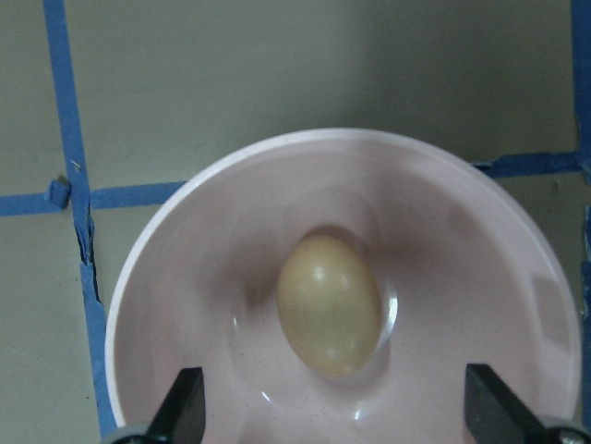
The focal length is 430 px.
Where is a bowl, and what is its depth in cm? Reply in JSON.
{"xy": [473, 273], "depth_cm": 16.6}
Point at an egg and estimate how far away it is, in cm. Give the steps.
Location: (329, 302)
Endpoints: (311, 236), (346, 374)
Span in pixels = √((346 - 311)² + (374 - 236)²) = 142 px
Actual span ≈ 5.7 cm
Depth = focal length × actual span / span in pixels = 430 × 5.7 / 142 = 17.3 cm
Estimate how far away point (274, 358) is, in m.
0.200
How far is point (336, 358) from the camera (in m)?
0.169
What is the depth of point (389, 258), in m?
0.193
